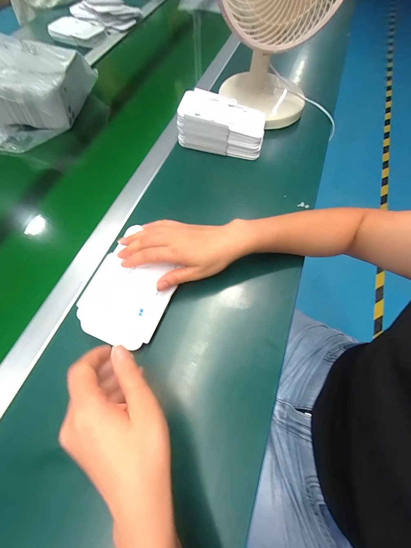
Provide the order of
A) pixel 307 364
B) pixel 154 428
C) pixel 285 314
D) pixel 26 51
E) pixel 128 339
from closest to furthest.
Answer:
pixel 154 428 → pixel 128 339 → pixel 285 314 → pixel 307 364 → pixel 26 51

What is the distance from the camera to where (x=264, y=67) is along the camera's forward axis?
0.545 m

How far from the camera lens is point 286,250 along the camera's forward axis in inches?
13.85

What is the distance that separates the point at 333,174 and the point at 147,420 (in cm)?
170.0

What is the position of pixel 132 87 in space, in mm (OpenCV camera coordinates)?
(-375, -954, 1226)

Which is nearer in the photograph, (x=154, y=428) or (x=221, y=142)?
(x=154, y=428)

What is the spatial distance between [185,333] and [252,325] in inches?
3.67

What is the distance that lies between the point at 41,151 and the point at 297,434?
76.0 centimetres

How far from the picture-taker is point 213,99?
47.0 centimetres

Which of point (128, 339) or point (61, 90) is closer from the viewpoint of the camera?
point (128, 339)

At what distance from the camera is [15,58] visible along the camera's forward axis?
1.608 ft

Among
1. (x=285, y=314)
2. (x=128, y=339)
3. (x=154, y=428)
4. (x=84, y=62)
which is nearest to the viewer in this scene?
(x=154, y=428)

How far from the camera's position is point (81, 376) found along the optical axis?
0.190m

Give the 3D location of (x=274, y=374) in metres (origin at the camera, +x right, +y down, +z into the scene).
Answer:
(0.086, 0.126, 0.298)

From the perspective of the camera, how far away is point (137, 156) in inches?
65.59

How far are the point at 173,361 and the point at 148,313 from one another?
7.0cm

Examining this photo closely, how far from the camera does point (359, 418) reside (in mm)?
250

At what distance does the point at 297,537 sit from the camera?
1.173 ft

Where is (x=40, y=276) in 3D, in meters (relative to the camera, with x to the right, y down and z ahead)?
(-0.909, 0.015, 1.319)

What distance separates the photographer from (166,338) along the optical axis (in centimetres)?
31.3

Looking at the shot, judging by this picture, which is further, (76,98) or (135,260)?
(76,98)

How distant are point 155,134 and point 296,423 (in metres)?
1.684

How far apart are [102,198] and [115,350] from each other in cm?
96.9
